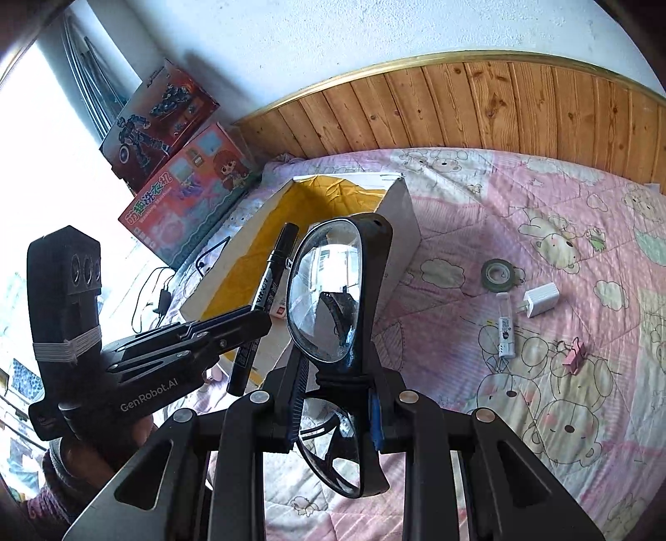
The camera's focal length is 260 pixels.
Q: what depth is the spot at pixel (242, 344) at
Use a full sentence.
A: The spot at pixel (242, 344) lies at roughly 16.7 cm from the camera.
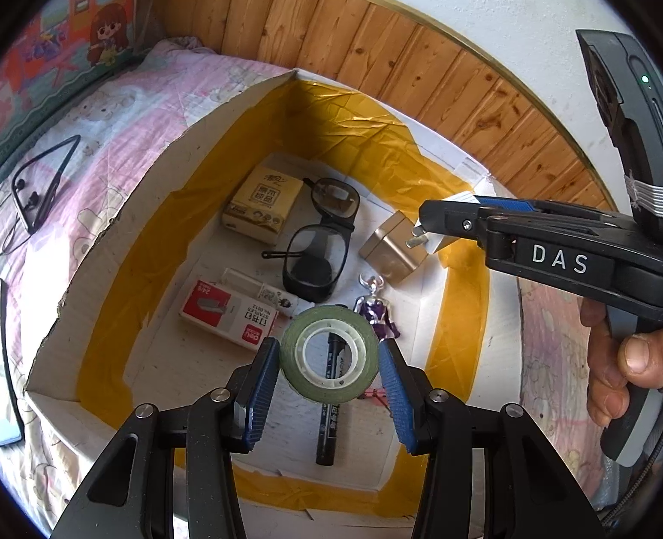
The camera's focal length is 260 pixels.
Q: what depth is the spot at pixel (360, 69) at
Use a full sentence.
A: The spot at pixel (360, 69) lies at roughly 40.5 cm from the camera.
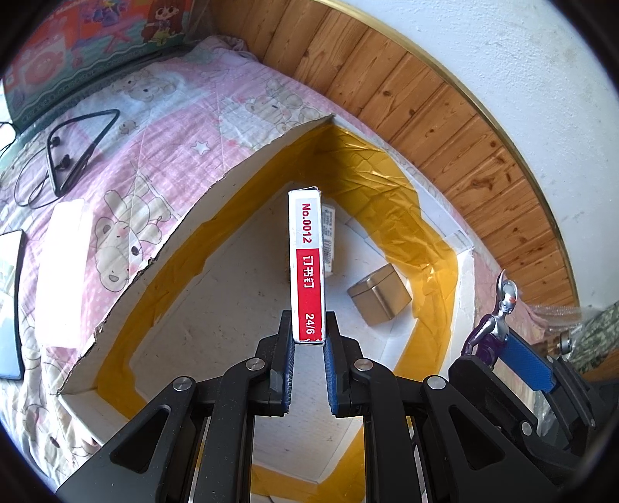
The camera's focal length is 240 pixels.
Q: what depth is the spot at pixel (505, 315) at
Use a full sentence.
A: The spot at pixel (505, 315) lies at roughly 9.1 cm from the camera.
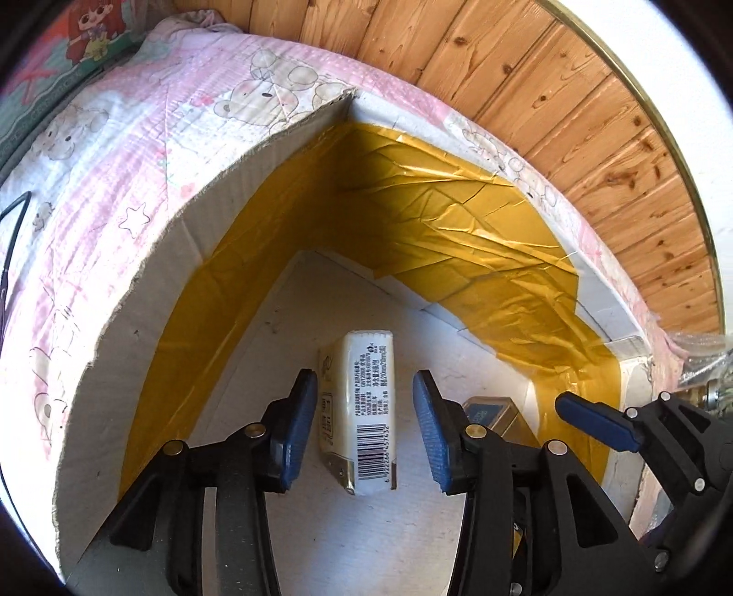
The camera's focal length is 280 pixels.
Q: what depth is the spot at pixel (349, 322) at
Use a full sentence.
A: The spot at pixel (349, 322) lies at roughly 17.7 cm from the camera.
